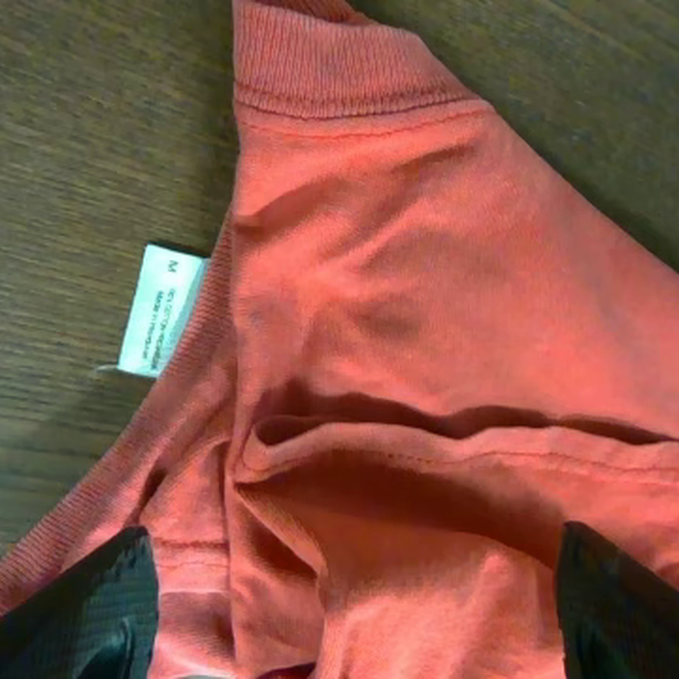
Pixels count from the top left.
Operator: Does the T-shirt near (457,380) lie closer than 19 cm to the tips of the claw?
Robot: Yes.
